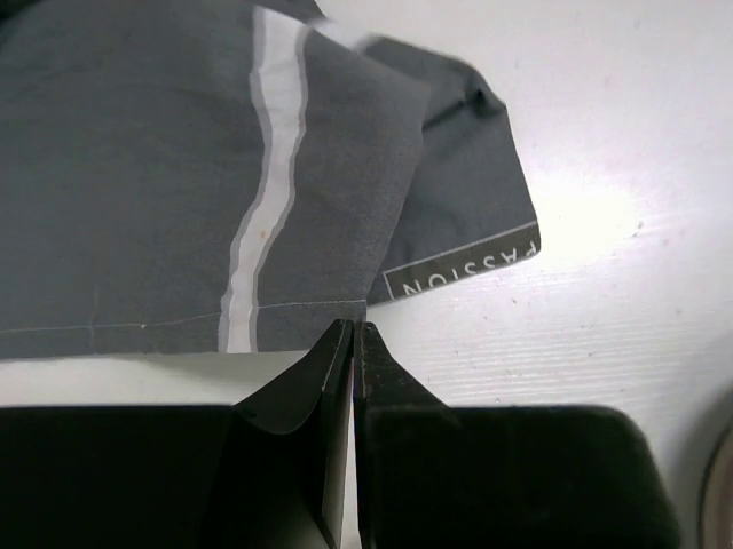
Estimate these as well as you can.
How long is the printed label, as best you can tell?
[A] 0.099 m
[B] 0.060 m
[C] 0.036 m
[D] 0.165 m
[A]
Can you estimate how wide the printed label actually is?
0.018 m
If I'm looking through this camera, how far away is the printed label?
[A] 0.277 m
[B] 0.554 m
[A]
